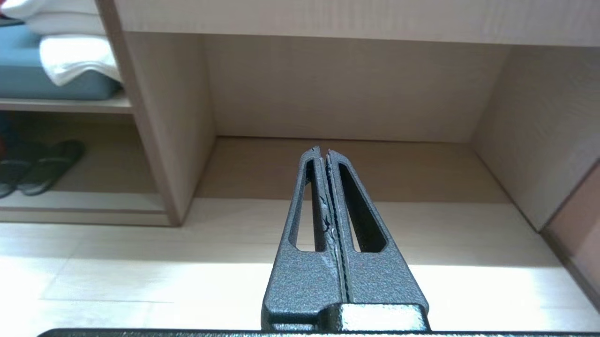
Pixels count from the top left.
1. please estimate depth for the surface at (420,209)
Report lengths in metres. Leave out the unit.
1.069
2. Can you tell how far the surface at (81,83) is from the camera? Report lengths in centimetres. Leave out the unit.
69.6
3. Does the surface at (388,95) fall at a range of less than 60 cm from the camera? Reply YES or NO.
NO
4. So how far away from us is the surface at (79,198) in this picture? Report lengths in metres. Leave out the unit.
0.961
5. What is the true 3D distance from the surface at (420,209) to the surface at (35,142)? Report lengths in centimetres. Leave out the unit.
142.2
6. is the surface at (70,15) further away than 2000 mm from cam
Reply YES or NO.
NO
